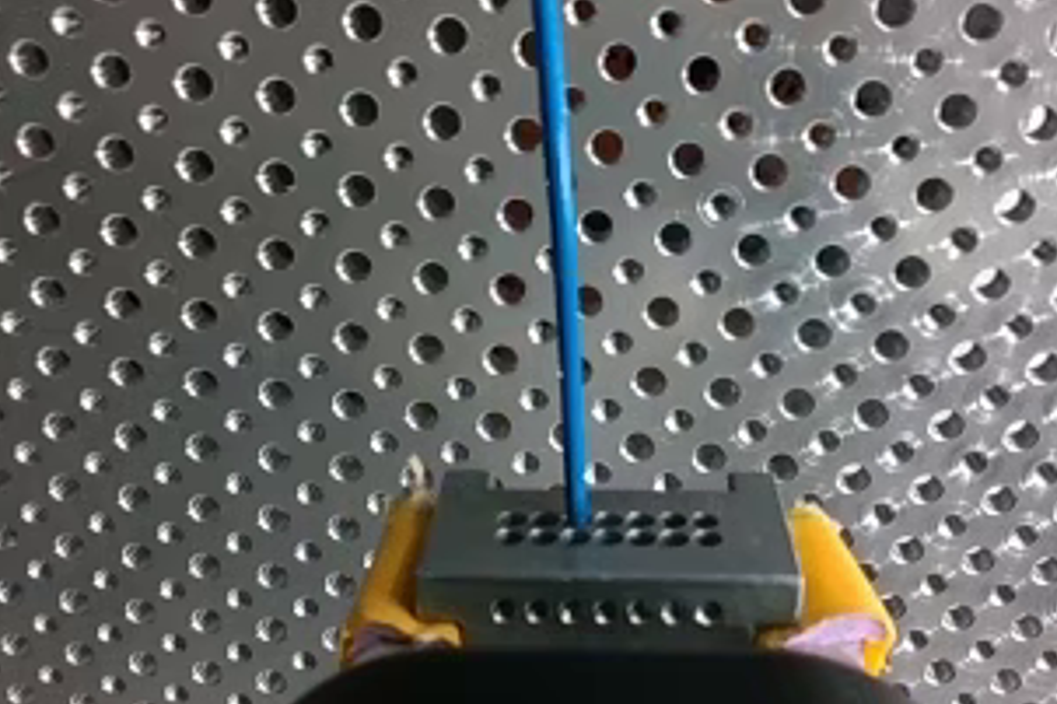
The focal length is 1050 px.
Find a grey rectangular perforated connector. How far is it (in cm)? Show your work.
Position in the image: (677, 572)
Opposite edges: (425, 560), (792, 560)
Span in the image = 792 - 425 = 367 px
Actual span ≈ 4.0 cm
Distance = focal length · actual span / span in the image = 1050 · 4.0 / 367 = 11.4 cm
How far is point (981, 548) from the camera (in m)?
0.298
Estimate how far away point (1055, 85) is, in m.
0.245
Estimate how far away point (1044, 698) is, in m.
0.319
